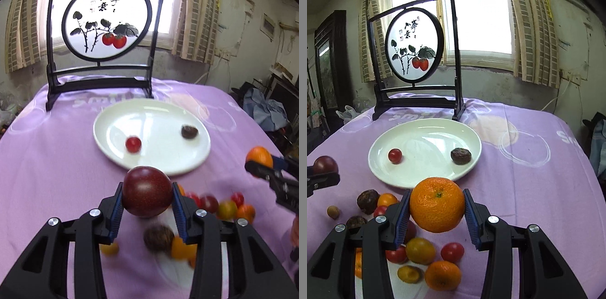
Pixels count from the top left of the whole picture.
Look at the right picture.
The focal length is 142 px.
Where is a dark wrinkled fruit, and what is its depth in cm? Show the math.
Location: (461, 156)
Endpoints: (450, 156), (471, 156)
Apparent size = 471 - 450 = 21 px
True size ≈ 4.2 cm
Distance from the camera = focal length * true size / apparent size = 142 * 4.2 / 21 = 28.4 cm
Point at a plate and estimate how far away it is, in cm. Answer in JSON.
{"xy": [382, 147], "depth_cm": 34.4}
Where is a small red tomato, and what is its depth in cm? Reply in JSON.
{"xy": [395, 156], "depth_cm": 29.5}
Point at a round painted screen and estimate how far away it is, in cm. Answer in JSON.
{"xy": [413, 43], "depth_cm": 35.7}
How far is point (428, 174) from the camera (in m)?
0.28
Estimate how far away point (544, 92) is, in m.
0.74
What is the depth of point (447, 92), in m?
1.07
